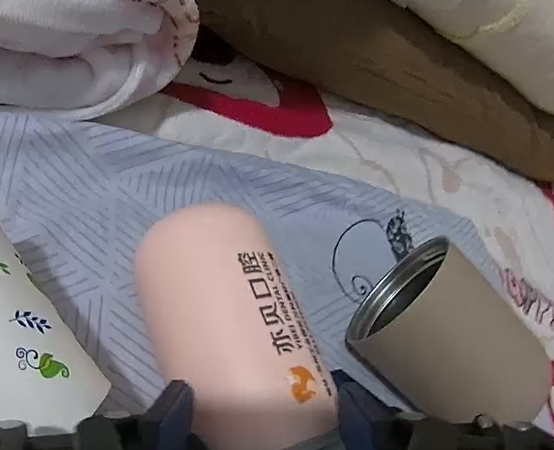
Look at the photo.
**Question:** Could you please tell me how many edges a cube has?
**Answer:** A cube has 12 edges.

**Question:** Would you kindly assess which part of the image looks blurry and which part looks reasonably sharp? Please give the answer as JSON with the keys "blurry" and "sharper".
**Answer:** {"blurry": "the dark parts along the bottom edge", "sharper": "the printed characters in the middle of the scene"}

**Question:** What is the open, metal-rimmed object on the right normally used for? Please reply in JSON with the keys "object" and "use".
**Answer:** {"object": "cup or tumbler", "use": "holding drinks"}

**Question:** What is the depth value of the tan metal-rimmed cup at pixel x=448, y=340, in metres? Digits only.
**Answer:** 0.217

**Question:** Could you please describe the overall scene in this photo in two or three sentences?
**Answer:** Several cup-like objects rest on a bluish-grey cloth with a pattern of lines, including a pink one with dark printed characters and a white one with leafy decorations. Soft-looking fabrics, some of them white, red and brown, are gathered behind them. Dark, blurry parts, probably the gripper's, show along the bottom edge.

